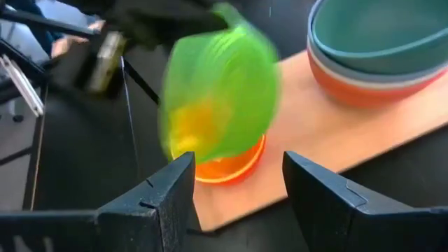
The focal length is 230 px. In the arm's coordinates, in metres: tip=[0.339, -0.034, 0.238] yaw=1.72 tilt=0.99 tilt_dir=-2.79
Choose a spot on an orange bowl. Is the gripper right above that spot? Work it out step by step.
Orange bowl: pixel (231, 166)
Going straight down, the gripper lands at: (283, 238)
Gap right in the picture: about -0.052 m
Gap up in the picture: about 0.080 m
Picture right, in the arm's axes = (cos(yaw), sin(yaw)) = (cos(1.72), sin(1.72)) = (-0.149, 0.989)
Picture up, in the arm's axes = (-sin(yaw), cos(yaw)) = (-0.989, -0.149)
Move = gap right * picture right + gap up * picture up = -0.052 * (-0.149, 0.989) + 0.080 * (-0.989, -0.149) = (-0.071, -0.063) m
Target = tip + move = (0.339, -0.034) + (-0.071, -0.063) = (0.268, -0.097) m
Length of the move = sqrt((-0.071)^2 + (-0.063)^2) = 0.095 m
Lined up (within 0.02 m)? 0.095 >= 0.02, so no
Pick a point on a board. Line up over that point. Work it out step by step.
Board: pixel (308, 133)
Going straight down, the gripper lands at: (283, 238)
Gap right in the picture: about 0.056 m
Gap up in the picture: about 0.121 m
Picture right, in the arm's axes = (cos(yaw), sin(yaw)) = (cos(1.72), sin(1.72)) = (-0.149, 0.989)
Picture up, in the arm's axes = (-sin(yaw), cos(yaw)) = (-0.989, -0.149)
Move = gap right * picture right + gap up * picture up = 0.056 * (-0.149, 0.989) + 0.121 * (-0.989, -0.149) = (-0.128, 0.037) m
Target = tip + move = (0.339, -0.034) + (-0.128, 0.037) = (0.211, 0.003) m
Length of the move = sqrt((-0.128)^2 + 0.037^2) = 0.133 m
Lined up before moving (within 0.02 m)? 0.133 >= 0.02, so no
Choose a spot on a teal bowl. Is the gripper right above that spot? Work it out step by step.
Teal bowl: pixel (378, 38)
Going straight down, the gripper lands at: (283, 238)
Gap right in the picture: about 0.149 m
Gap up in the picture: about 0.190 m
Picture right, in the arm's axes = (cos(yaw), sin(yaw)) = (cos(1.72), sin(1.72)) = (-0.149, 0.989)
Picture up, in the arm's axes = (-sin(yaw), cos(yaw)) = (-0.989, -0.149)
Move = gap right * picture right + gap up * picture up = 0.149 * (-0.149, 0.989) + 0.190 * (-0.989, -0.149) = (-0.210, 0.119) m
Target = tip + move = (0.339, -0.034) + (-0.210, 0.119) = (0.129, 0.085) m
Length of the move = sqrt((-0.210)^2 + 0.119^2) = 0.241 m
Lined up (within 0.02 m)? 0.241 >= 0.02, so no
